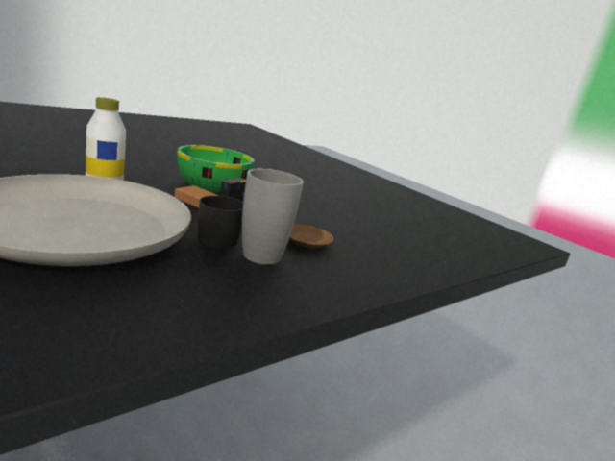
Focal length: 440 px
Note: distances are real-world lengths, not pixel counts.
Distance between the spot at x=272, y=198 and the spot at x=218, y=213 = 0.08 m
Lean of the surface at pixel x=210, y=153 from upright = 5 degrees
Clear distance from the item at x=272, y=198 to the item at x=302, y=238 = 0.03 m
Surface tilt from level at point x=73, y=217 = 0 degrees
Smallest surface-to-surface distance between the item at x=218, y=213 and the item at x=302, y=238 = 0.06 m
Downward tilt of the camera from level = 20 degrees
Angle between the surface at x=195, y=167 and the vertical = 7 degrees
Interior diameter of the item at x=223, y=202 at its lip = 0.05 m
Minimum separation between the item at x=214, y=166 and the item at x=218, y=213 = 0.16 m
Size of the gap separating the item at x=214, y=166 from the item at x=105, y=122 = 0.10 m
